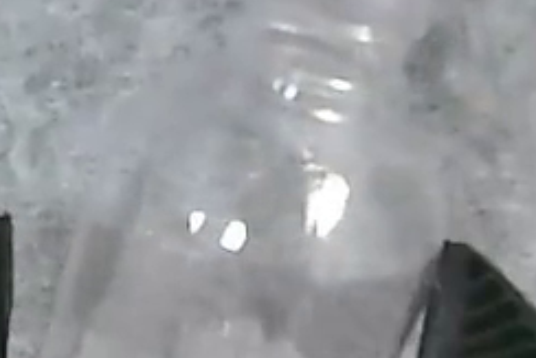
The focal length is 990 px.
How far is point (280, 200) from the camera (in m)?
0.141
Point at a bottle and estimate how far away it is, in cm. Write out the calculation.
Position in the image: (238, 295)
Edge pixels: (71, 250), (397, 347)
Size in the image = √((397 − 71)² + (347 − 250)²) = 340 px
Actual size ≈ 5.3 cm
Depth = focal length × actual size ÷ size in the image = 990 × 5.3 ÷ 340 = 15.4 cm
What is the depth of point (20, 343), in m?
0.154
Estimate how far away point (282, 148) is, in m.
0.137
